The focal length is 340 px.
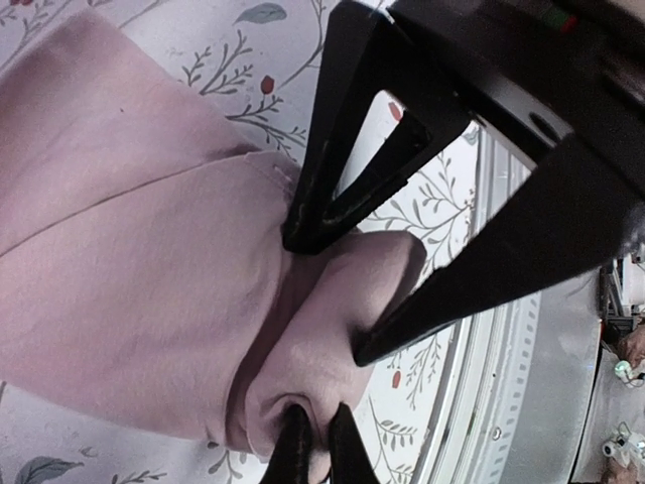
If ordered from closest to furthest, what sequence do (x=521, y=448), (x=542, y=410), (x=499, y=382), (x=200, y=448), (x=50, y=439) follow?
(x=50, y=439) < (x=200, y=448) < (x=499, y=382) < (x=521, y=448) < (x=542, y=410)

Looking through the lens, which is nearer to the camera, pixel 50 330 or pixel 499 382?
pixel 50 330

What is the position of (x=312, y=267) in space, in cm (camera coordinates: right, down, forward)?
(-0.2, 1.0, 11.7)

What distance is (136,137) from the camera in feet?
0.287

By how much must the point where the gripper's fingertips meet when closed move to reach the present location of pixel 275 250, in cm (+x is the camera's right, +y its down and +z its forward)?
(-1.4, -4.8, 1.6)

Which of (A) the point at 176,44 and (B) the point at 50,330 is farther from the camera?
(A) the point at 176,44

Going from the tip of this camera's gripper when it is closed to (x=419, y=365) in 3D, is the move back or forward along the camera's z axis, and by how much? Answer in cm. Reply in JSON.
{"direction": "forward", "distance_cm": 6.3}

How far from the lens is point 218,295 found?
0.097 meters

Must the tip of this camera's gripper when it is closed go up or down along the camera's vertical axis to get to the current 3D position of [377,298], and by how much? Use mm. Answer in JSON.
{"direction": "up", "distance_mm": 35}

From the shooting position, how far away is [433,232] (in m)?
0.168

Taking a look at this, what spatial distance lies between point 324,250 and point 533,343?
9.16 inches

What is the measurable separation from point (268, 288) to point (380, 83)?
68mm

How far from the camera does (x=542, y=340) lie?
10.16 inches

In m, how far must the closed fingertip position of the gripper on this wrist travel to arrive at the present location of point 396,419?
0.073

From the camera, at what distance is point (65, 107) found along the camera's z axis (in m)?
0.077

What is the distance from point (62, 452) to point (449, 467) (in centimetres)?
20.5

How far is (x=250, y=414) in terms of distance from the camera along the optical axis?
0.287ft

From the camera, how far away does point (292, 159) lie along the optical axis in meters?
0.123

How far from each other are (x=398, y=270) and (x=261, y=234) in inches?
1.71

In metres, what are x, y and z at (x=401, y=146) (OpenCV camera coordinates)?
(0.029, -0.031, 0.115)

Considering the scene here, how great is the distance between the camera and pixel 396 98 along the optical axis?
8.7cm

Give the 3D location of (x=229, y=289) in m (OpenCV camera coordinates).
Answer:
(-0.027, 0.016, 0.099)

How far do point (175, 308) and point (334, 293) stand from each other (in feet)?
0.148

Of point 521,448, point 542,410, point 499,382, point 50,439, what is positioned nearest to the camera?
point 50,439

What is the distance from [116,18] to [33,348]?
105mm

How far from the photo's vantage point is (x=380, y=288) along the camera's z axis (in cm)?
9.3

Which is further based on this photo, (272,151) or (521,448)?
(521,448)
